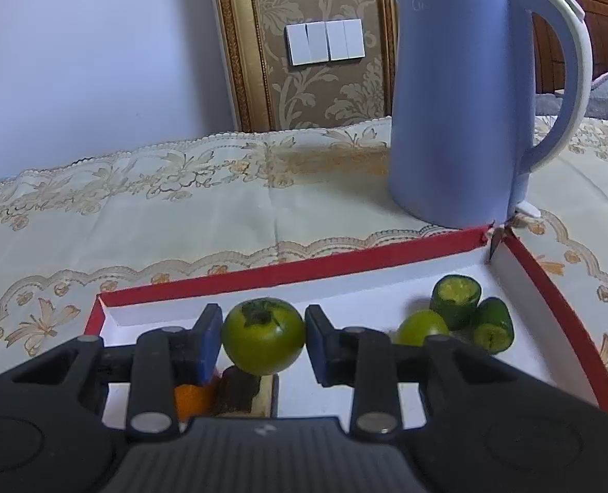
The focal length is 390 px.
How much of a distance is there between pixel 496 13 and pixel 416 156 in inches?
5.92

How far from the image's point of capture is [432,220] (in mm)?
356

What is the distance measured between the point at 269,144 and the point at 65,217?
29.9cm

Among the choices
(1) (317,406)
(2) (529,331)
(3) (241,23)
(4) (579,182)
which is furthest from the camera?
(3) (241,23)

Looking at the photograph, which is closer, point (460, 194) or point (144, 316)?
point (144, 316)

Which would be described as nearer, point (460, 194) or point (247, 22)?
point (460, 194)

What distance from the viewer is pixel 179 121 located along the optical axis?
0.837 m

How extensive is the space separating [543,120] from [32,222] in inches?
32.33

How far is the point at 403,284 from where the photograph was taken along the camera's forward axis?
288mm

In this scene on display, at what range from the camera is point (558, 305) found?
8.65 inches

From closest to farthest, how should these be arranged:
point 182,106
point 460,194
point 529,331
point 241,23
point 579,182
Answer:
point 529,331
point 460,194
point 579,182
point 241,23
point 182,106

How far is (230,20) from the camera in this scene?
0.657m

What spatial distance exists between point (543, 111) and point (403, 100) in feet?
2.312

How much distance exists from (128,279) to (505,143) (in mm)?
358

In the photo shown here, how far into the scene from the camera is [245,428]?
0.063 meters

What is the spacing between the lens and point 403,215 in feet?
1.230

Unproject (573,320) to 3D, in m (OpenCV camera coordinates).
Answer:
(0.178, 0.051, 0.204)

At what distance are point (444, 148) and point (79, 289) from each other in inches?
13.92

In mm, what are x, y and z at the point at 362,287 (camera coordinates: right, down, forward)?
(44, 31, 286)

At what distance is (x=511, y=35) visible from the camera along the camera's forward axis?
0.246 metres

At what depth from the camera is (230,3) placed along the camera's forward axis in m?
0.636

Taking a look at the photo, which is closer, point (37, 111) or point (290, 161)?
point (290, 161)

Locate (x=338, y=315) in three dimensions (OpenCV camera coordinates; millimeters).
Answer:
(25, 49, 272)
